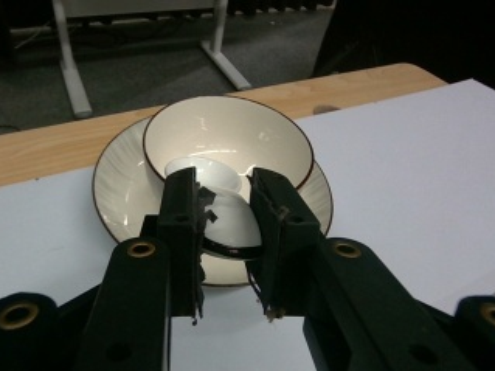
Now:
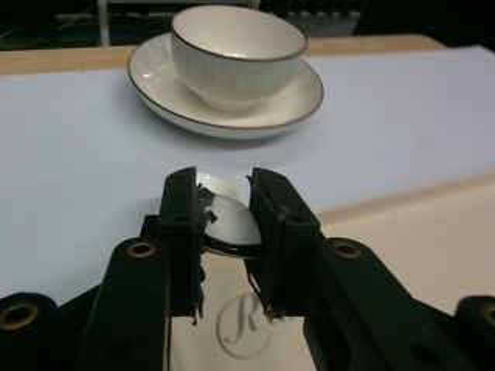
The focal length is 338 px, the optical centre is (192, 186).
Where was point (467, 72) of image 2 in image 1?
[468, 115]
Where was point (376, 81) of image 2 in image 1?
[377, 144]
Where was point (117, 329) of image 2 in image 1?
on the gripper
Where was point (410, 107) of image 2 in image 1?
[420, 179]
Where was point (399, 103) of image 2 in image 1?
[407, 174]
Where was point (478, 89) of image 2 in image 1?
[484, 139]
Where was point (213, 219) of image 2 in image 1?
on the gripper
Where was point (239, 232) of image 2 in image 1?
moved
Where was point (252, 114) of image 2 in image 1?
hidden
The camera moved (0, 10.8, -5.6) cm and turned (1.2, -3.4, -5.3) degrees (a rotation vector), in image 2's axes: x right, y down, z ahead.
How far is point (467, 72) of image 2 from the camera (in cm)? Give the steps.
In image 1: (468, 115)
Lens distortion: small
Without the rotation = (468, 115) rotated by (-1.2, 3.4, 5.3) degrees = (508, 147)
Parallax in y = 147 − 72 = 75 px
Pixels from centre = 147 − 186 = -39 px
Depth = (focal length × move down − pixels from centre × move ahead) / parallax = (338 × 10.8 − (-39) × (-5.6)) / 75 = (3650.4 − 218.4) / 75 = 3432 / 75 = 45.8 cm
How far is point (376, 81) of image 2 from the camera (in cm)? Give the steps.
In image 1: (377, 144)
Lens distortion: small
Without the rotation = (377, 144) rotated by (-1.2, 3.4, 5.3) degrees = (406, 169)
Parallax in y = 169 − 81 = 88 px
Pixels from centre = 169 − 186 = -17 px
Depth = (focal length × move down − pixels from centre × move ahead) / parallax = (338 × 10.8 − (-17) × (-5.6)) / 88 = (3650.4 − 95.2) / 88 = 3555.2 / 88 = 40.4 cm
